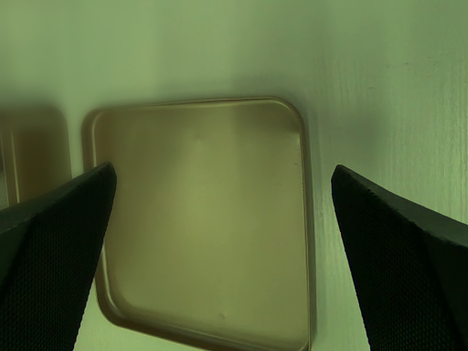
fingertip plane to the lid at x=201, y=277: 8 millimeters
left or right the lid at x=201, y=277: left
